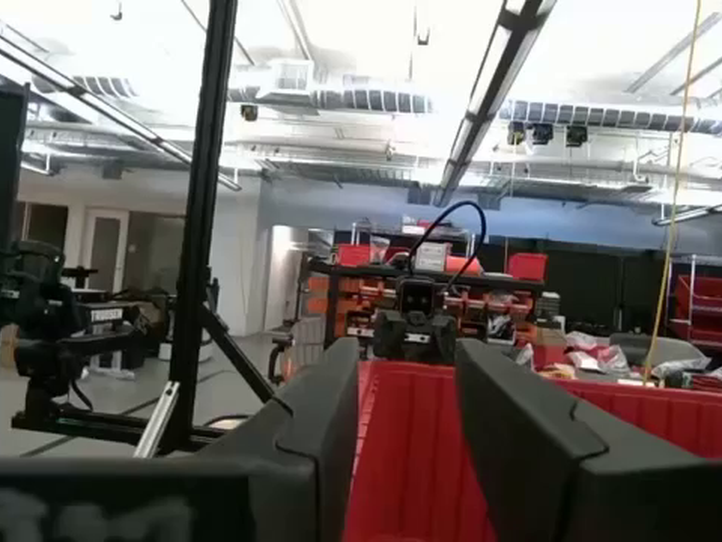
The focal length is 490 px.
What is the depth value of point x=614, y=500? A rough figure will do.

5 cm

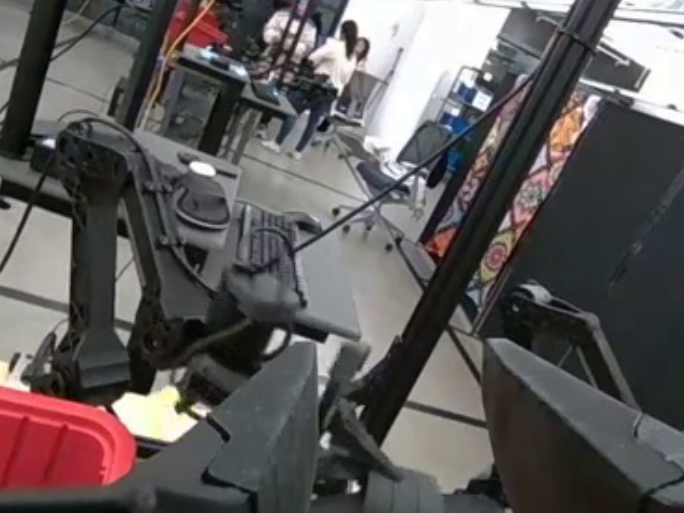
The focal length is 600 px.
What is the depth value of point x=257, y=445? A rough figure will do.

7 cm

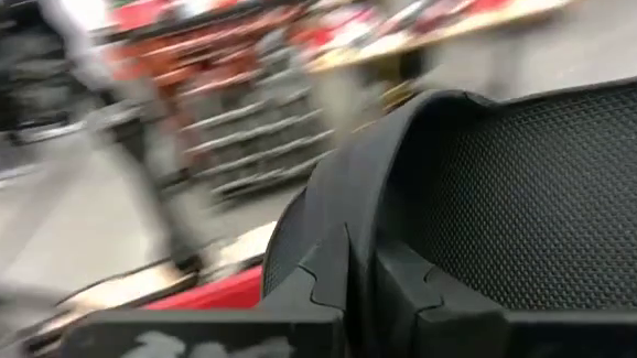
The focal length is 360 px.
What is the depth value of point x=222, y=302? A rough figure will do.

51 cm

